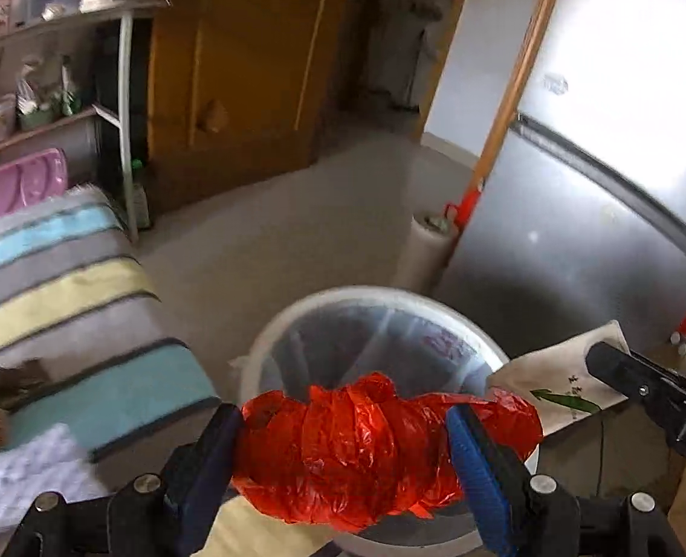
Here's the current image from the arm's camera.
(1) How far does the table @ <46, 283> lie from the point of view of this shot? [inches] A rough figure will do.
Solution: 9 inches.
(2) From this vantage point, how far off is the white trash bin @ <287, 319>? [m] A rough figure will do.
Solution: 0.30 meters.
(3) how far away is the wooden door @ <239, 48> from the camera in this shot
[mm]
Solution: 1033 millimeters.
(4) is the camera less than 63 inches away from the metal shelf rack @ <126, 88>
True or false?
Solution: True.
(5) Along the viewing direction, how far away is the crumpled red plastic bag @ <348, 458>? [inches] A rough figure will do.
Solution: 4 inches.
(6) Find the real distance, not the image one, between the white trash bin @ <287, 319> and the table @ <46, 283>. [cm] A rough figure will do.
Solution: 20 centimeters.
